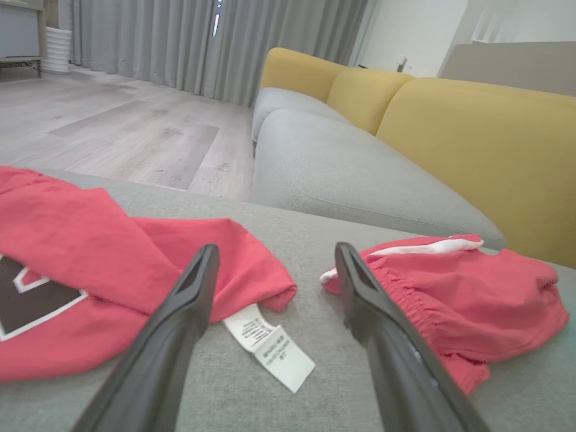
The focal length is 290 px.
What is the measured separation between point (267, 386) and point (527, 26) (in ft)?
6.875

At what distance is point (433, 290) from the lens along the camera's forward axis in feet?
0.689

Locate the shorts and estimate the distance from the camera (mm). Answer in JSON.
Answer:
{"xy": [467, 300], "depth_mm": 229}

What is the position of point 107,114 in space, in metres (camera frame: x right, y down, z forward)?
(-1.130, -0.634, 1.789)

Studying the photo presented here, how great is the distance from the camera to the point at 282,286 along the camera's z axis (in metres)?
0.209

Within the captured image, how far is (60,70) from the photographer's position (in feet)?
7.997

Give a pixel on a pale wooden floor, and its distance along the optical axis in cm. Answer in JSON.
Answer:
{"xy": [41, 126], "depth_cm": 136.6}

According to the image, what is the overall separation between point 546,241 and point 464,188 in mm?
293

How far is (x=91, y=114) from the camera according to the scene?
1706mm

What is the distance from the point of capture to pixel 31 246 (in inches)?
5.92

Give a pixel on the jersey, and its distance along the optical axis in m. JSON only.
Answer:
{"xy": [70, 252], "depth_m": 0.156}

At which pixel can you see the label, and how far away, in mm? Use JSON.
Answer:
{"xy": [271, 348], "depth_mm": 179}

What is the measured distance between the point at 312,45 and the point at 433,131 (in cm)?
259.5

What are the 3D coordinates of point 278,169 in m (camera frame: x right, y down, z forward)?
(-0.026, -0.117, 0.746)

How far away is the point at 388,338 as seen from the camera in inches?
2.76

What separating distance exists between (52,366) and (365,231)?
13.65 inches

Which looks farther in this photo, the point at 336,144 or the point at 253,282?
the point at 336,144

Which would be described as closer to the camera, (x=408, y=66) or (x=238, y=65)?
(x=408, y=66)

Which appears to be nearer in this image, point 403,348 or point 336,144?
point 403,348

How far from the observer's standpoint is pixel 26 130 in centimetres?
128.1

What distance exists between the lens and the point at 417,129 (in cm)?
125.4
